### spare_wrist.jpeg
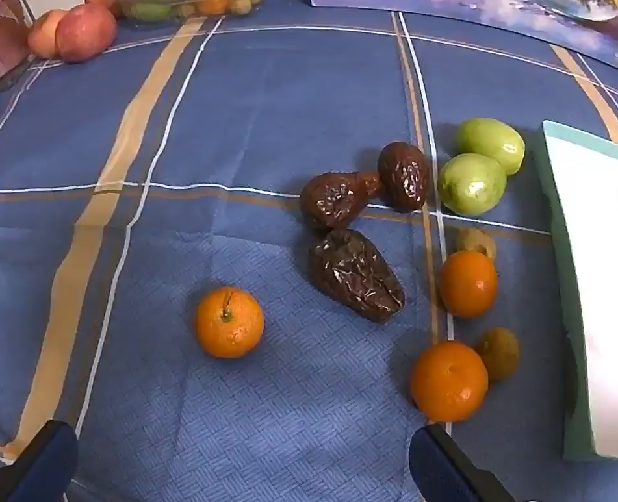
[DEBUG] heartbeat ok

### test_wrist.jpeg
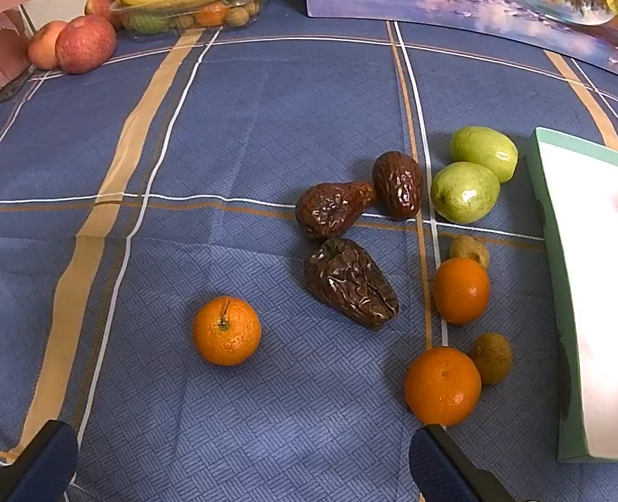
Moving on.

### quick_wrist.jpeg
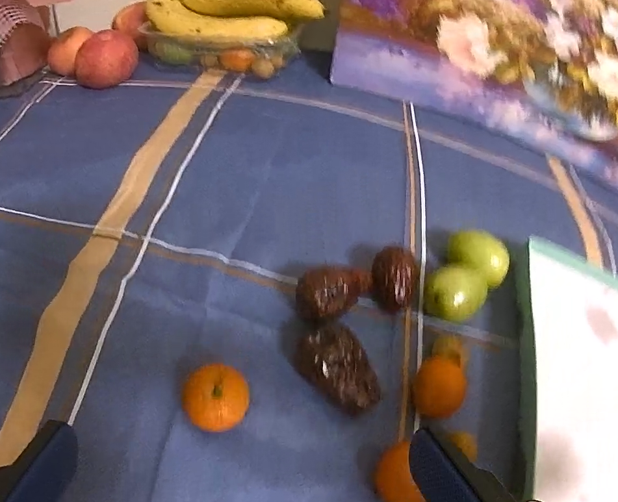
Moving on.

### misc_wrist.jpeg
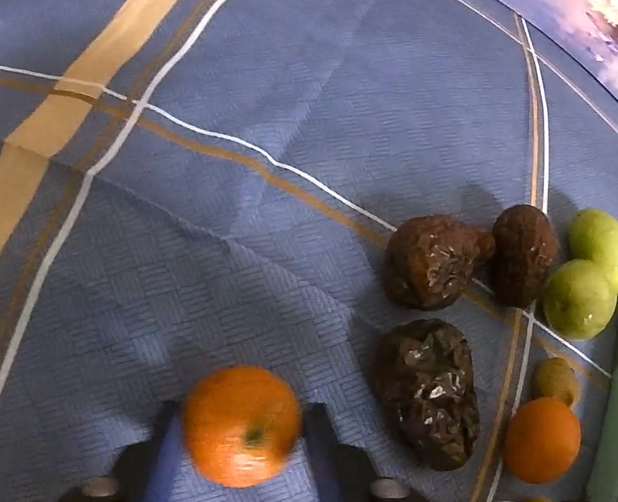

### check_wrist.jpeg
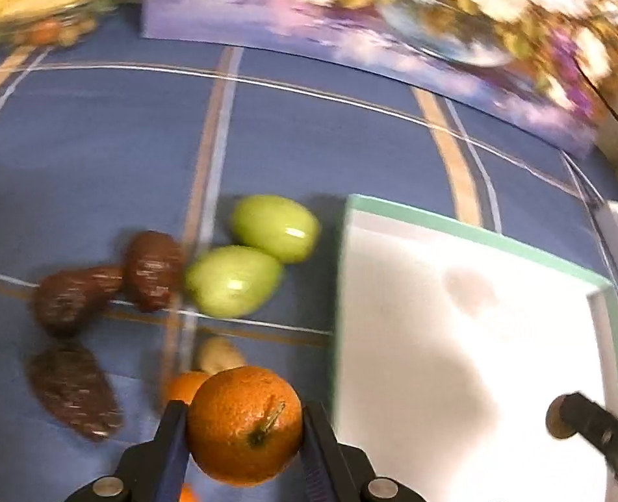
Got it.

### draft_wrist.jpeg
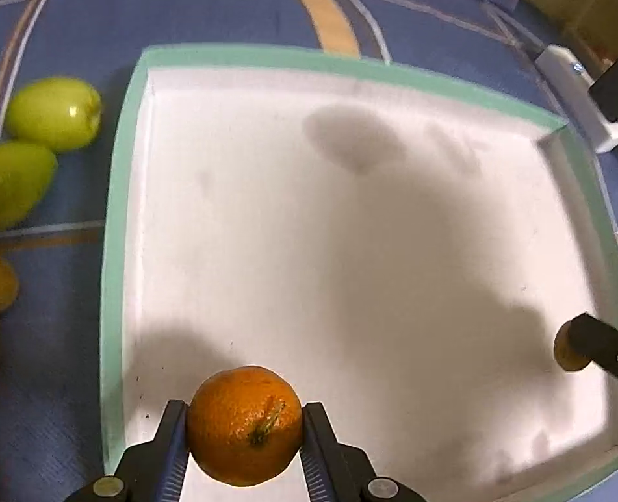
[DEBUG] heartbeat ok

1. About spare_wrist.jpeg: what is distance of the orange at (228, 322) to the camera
18.5 cm
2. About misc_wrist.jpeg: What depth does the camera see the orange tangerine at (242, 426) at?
9.5 cm
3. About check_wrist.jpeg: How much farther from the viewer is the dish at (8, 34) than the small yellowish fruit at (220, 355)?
9.8 cm
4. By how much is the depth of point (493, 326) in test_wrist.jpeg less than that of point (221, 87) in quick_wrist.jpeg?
19.5 cm
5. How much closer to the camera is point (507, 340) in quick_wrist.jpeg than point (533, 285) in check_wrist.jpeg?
4.0 cm
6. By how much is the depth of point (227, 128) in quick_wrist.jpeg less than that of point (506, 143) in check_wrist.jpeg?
5.7 cm
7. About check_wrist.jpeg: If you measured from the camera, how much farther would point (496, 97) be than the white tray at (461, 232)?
13.9 cm
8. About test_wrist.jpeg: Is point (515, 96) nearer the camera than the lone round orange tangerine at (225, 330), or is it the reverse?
The lone round orange tangerine at (225, 330)
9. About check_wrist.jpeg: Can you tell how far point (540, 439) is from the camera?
23.3 cm
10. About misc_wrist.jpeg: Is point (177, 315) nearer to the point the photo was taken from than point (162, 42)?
Yes
